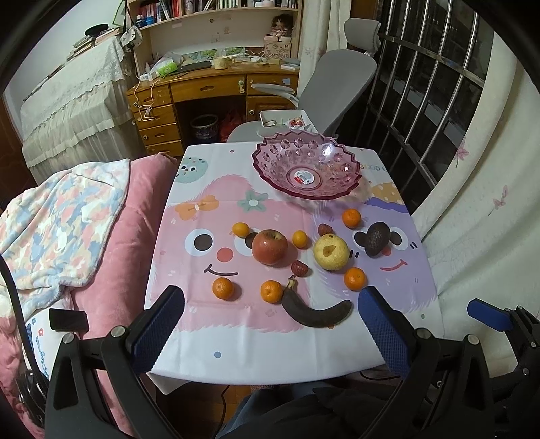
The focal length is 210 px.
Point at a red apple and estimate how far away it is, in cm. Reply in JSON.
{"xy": [269, 247], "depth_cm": 36.8}
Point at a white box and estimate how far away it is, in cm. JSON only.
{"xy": [280, 116], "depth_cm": 99.6}
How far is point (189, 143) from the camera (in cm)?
146.7
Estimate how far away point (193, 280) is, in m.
0.382
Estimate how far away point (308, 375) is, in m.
0.291
